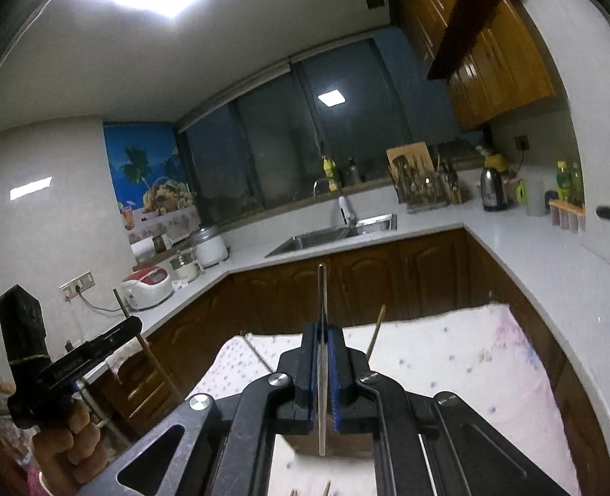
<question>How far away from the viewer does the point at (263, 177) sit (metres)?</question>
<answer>2.180 m.</answer>
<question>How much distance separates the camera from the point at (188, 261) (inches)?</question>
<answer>65.9 in.</answer>
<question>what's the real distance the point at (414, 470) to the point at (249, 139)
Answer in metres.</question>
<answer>2.383 m.</answer>
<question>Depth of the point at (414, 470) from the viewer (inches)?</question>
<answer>1.4 in.</answer>
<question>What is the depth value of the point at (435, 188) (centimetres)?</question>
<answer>143.2 cm.</answer>
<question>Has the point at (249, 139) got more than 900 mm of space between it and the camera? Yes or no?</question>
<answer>Yes.</answer>
